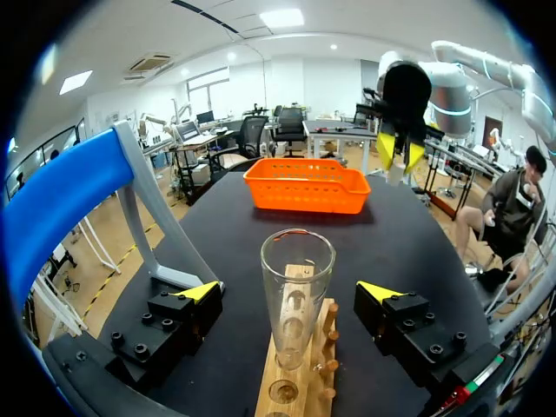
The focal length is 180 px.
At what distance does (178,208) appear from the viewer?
2035 mm

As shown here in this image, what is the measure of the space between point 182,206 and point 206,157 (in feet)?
3.217

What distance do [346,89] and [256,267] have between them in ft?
17.492

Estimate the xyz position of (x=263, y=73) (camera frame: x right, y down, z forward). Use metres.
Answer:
(-0.657, -4.045, 3.983)

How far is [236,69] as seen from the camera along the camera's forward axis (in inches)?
154.62

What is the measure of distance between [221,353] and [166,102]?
20.577ft

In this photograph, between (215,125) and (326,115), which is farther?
(215,125)

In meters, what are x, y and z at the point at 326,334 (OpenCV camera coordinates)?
(0.047, 0.141, 0.186)

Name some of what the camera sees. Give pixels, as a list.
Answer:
- test tube (298,261)

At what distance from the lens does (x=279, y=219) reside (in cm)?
42.0

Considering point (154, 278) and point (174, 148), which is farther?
point (174, 148)

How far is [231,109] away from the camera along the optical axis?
4663mm

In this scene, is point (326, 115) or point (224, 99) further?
point (224, 99)

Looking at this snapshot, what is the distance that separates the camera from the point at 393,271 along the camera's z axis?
277 mm

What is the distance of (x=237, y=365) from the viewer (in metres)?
0.168

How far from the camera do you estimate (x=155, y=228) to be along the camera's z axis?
170.5 cm

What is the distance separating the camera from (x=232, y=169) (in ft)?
3.930

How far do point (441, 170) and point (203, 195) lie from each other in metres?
4.478
